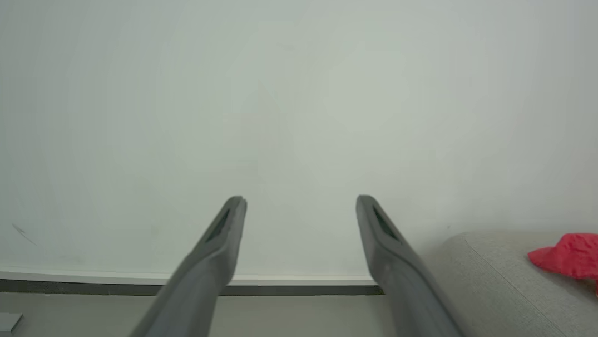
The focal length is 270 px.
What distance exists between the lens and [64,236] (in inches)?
21.43

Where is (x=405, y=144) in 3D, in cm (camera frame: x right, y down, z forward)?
(23.8, -5.3, 61.4)

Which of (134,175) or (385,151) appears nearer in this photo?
(134,175)

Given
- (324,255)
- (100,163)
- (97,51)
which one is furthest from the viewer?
(324,255)

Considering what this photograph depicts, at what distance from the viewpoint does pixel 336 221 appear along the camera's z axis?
665 millimetres

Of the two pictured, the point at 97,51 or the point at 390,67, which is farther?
the point at 390,67

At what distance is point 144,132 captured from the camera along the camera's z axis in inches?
19.58

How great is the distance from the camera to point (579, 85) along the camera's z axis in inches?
25.12

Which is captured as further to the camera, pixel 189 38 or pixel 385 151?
pixel 385 151

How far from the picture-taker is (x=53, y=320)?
21.01 inches

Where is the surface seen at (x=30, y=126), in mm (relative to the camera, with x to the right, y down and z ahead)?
(-472, -74, 454)

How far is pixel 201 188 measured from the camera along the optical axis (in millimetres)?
562

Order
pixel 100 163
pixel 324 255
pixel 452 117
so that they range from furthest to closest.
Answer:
1. pixel 324 255
2. pixel 452 117
3. pixel 100 163

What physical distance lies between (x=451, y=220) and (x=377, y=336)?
369 millimetres

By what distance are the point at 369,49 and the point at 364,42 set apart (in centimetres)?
1.6

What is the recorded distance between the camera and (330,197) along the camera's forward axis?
63.2 cm

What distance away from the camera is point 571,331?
0.371m

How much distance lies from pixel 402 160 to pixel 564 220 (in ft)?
2.176

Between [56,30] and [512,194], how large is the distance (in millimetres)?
1065

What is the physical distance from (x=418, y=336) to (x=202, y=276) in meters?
0.056

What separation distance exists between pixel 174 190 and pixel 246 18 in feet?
1.162

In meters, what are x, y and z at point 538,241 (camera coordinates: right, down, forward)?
(0.504, 0.153, 0.553)

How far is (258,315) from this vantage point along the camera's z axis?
0.664 m
